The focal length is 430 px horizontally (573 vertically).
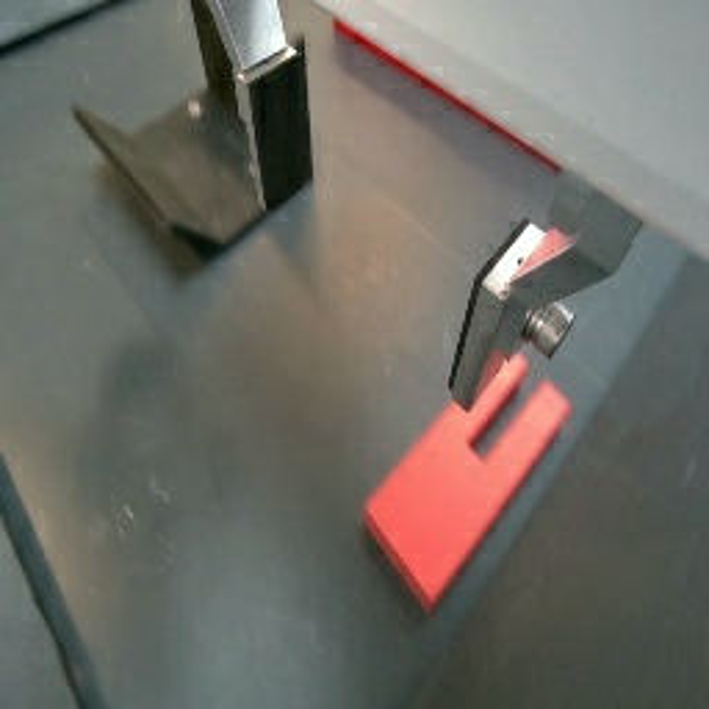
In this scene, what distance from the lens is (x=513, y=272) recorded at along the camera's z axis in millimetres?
106

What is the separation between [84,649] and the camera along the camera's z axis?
0.582 feet

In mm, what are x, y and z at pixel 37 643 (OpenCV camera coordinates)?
(-120, 85, 167)

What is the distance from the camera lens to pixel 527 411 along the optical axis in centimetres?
20.7

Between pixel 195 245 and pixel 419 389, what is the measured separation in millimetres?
159

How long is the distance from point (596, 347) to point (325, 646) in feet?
0.615

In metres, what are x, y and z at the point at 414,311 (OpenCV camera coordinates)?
(0.039, -0.019, 0.253)

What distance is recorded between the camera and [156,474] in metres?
0.210

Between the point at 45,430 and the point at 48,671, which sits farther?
the point at 45,430

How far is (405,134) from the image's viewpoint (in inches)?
12.91

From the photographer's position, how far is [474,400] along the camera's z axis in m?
0.136

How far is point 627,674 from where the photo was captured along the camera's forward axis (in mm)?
125

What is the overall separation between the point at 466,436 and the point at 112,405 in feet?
0.597

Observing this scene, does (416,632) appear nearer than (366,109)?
Yes

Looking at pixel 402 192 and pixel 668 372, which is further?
pixel 402 192

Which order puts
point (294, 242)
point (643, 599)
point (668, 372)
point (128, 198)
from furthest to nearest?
point (128, 198)
point (294, 242)
point (668, 372)
point (643, 599)

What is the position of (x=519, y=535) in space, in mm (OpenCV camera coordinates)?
(75, 59, 187)

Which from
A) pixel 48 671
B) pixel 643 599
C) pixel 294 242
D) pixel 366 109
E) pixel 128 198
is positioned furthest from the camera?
pixel 366 109

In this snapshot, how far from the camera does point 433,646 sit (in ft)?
0.580

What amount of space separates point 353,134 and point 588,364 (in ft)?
0.670

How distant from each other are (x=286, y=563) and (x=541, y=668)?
104 mm

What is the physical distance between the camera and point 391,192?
0.980 feet

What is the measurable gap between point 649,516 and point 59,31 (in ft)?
1.718
